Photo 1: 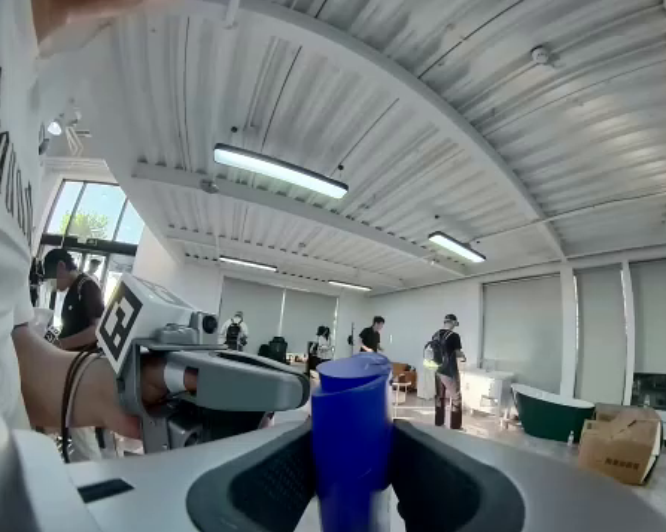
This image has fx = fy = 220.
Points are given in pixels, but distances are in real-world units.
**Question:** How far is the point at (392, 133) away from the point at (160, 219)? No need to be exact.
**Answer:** About 389 centimeters apart.

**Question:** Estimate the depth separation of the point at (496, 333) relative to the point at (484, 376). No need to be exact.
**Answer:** It's 52 centimeters farther away.

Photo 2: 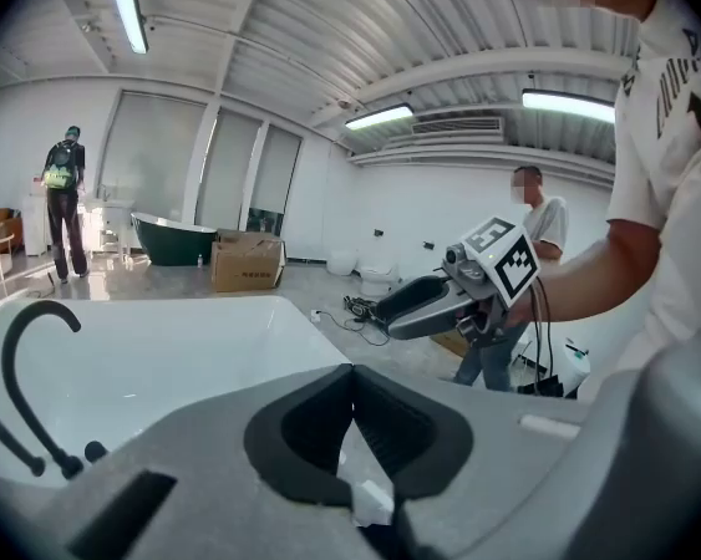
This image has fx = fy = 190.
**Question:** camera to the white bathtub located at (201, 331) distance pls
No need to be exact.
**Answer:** It's 75 centimeters away.

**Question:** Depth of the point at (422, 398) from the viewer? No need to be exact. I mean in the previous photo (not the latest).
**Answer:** Close to 412 centimeters.

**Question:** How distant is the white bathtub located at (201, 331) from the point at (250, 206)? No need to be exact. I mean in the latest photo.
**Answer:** Around 322 centimeters.

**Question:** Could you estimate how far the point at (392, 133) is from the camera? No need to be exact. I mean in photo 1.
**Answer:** 180 centimeters from the camera.

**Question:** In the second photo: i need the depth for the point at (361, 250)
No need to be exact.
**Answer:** Around 426 centimeters.

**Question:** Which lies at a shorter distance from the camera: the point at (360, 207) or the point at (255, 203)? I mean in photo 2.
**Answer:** The point at (255, 203) sits closer.

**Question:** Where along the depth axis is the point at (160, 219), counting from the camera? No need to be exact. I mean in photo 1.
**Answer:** 354 centimeters or so.

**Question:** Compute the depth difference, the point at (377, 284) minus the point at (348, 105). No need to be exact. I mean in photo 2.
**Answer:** Just about 137 centimeters.

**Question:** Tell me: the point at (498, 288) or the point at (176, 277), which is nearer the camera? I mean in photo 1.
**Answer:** Looks like the point at (498, 288).

